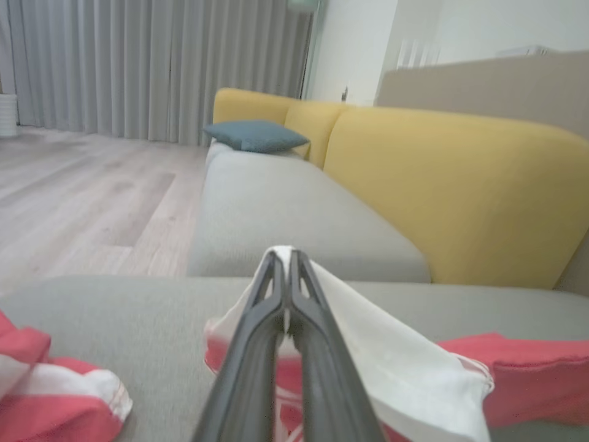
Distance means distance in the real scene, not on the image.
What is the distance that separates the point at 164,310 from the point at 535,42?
156.8 cm

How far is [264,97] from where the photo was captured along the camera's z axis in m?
2.772

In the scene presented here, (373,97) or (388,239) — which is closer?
(388,239)

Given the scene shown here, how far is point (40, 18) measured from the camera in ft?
9.242

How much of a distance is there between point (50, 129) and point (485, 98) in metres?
3.942

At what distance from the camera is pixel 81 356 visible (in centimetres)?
26.9

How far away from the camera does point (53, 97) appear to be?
3079 mm

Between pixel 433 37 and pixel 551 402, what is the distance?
2.044 meters

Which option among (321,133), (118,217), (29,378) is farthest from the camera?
(321,133)

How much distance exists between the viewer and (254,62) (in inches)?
135.05

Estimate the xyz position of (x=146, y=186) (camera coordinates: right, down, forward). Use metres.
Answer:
(-0.955, -0.220, 1.904)

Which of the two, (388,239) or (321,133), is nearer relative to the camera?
(388,239)

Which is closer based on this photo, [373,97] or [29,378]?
[29,378]

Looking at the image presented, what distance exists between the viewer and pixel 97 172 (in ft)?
6.620

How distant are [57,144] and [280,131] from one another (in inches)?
85.36

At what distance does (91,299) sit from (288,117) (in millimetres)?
2494

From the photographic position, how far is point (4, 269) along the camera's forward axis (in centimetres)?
90.9

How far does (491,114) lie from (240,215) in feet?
3.009

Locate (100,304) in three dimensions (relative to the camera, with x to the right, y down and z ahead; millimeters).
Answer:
(-234, 101, 346)

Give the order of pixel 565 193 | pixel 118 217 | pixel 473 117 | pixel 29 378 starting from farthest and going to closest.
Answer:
1. pixel 118 217
2. pixel 473 117
3. pixel 565 193
4. pixel 29 378

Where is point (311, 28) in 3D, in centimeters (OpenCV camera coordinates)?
(18.8, -216.3, 342.9)

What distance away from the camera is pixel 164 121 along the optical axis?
3.424m

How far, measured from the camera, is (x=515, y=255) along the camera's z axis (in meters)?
0.673
